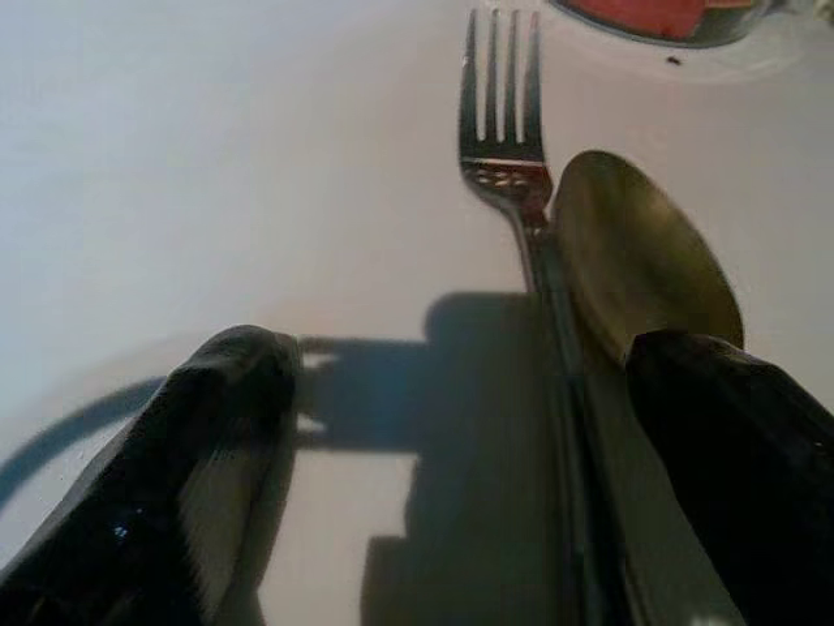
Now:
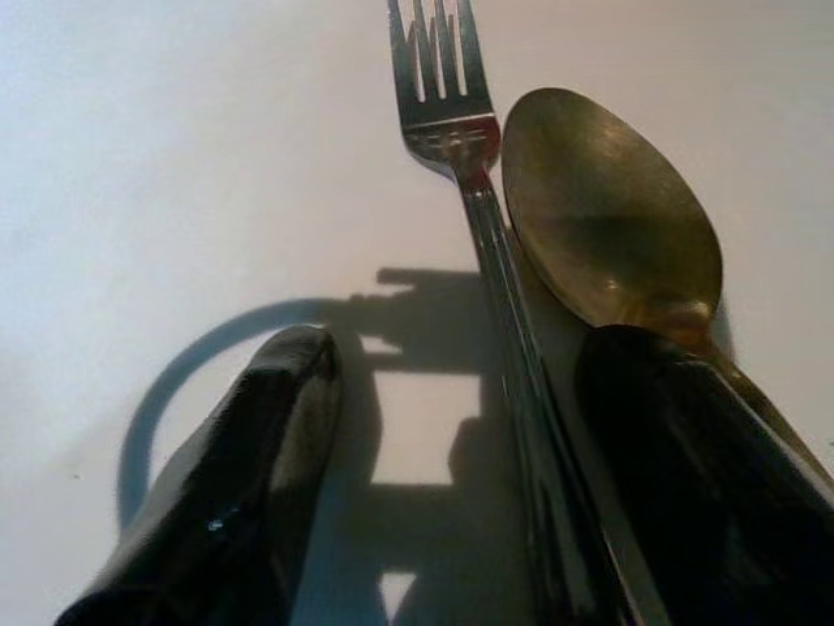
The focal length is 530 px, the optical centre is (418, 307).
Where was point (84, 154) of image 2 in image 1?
[167, 123]
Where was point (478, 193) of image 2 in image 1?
[532, 231]
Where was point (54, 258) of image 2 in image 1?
[128, 211]
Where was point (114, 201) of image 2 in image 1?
[193, 170]
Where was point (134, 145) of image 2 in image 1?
[218, 125]
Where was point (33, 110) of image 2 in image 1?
[120, 74]
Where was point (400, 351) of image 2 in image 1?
moved
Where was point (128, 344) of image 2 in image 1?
[198, 303]
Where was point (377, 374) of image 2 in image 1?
moved
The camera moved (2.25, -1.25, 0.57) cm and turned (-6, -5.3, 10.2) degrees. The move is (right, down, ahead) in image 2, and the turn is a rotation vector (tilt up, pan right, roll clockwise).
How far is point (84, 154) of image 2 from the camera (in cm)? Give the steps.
In image 1: (167, 123)
Lens distortion: small
Without the rotation = (167, 123) rotated by (6, 5.3, -10.2) degrees = (184, 112)
Parallax in x = 184 - 84 = 100 px
Pixels from centre = 184 - 418 = -234 px
Depth = (focal length * move right - pixels from centre * move ahead) / parallax = (530 * 2.25 - (-234) * 0.57) / 100 = (1192.5 - (-133.38)) / 100 = 1325.88 / 100 = 13.3 cm
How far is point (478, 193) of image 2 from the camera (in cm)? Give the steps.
In image 1: (532, 231)
Lens distortion: small
Without the rotation = (532, 231) rotated by (6, 5.3, -10.2) degrees = (566, 146)
Parallax in x = 566 - 478 = 88 px
Pixels from centre = 566 - 418 = 148 px
Depth = (focal length * move right - pixels from centre * move ahead) / parallax = (530 * 2.25 - 148 * 0.57) / 88 = (1192.5 - 84.36) / 88 = 1108.14 / 88 = 12.6 cm
